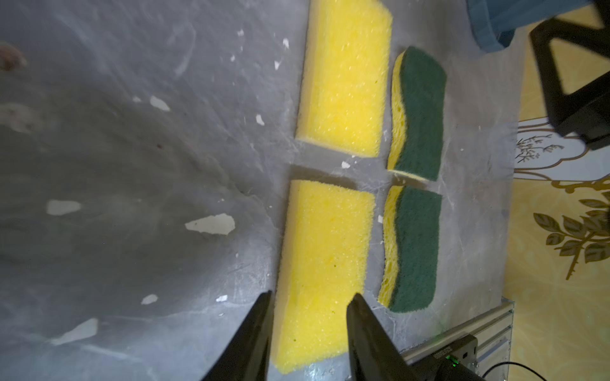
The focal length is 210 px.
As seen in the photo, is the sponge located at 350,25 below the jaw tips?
No
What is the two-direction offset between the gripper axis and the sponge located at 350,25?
0.03 metres right and 0.11 metres up
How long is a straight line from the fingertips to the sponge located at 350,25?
About 0.17 metres
